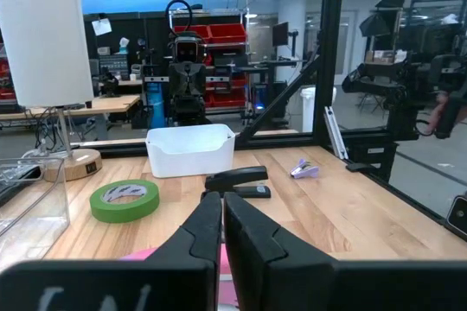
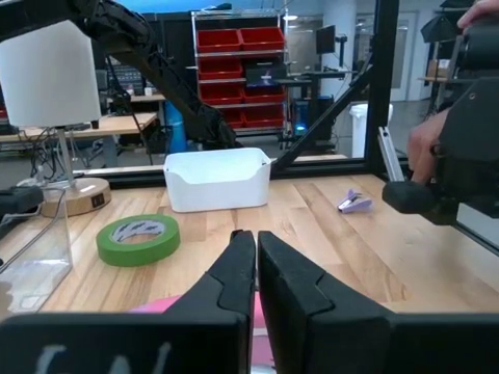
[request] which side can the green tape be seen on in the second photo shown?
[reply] Left
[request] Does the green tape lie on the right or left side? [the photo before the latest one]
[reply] Left
